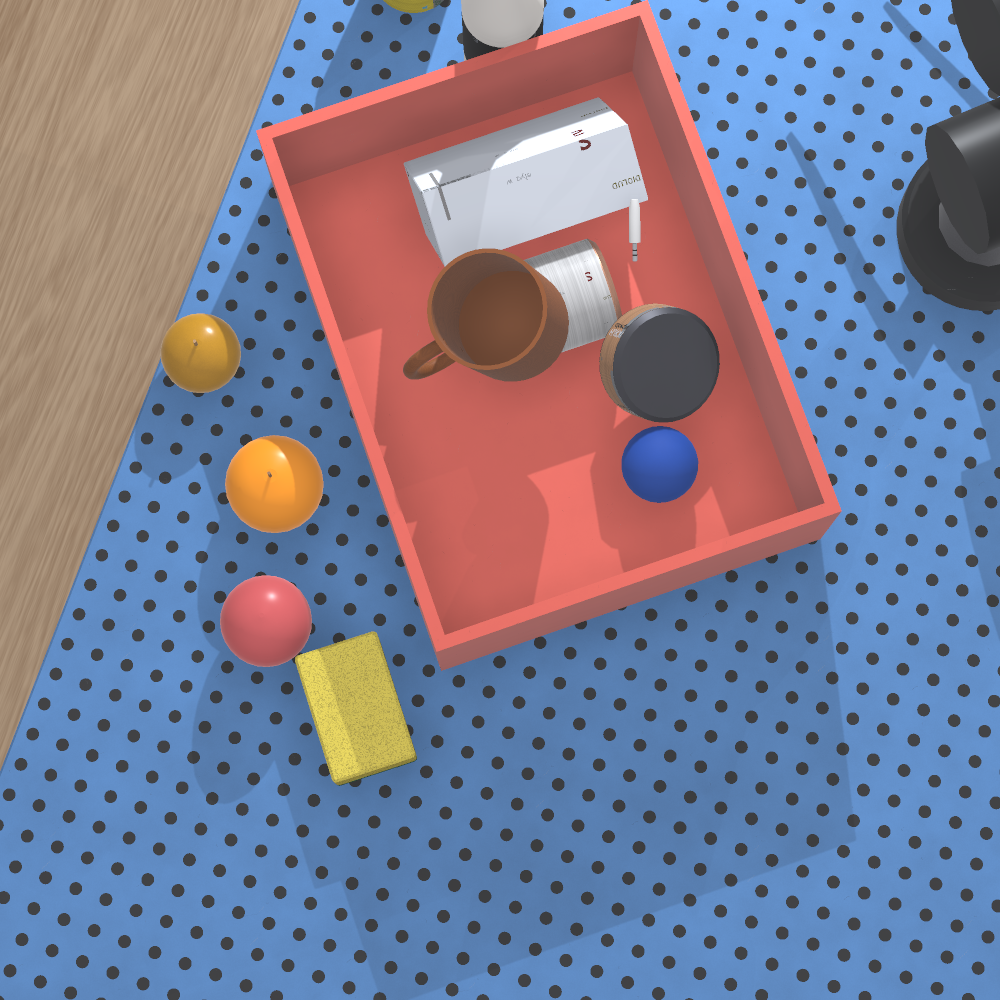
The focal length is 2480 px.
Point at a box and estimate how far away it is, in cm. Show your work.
Location: (526, 180)
Opposite edges: (420, 216), (633, 145)
Apparent span = √((633 - 420)² + (216 - 145)²) = 225 px
Real span ≈ 16.3 cm
Distance from the camera = focal length × real span / apparent span = 2480 × 16.3 / 225 = 179.7 cm
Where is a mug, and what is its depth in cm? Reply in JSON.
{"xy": [492, 319], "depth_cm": 180.1}
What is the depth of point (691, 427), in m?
1.868
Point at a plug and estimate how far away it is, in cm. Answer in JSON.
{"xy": [634, 226], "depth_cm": 181.1}
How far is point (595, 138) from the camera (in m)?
1.792
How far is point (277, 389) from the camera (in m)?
1.877
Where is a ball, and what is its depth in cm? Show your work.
Location: (659, 464)
Opposite edges: (621, 464), (697, 464)
Apparent span = 697 - 621 = 76 px
Real span ≈ 5.6 cm
Distance from the camera = focal length × real span / apparent span = 2480 × 5.6 / 76 = 182.7 cm
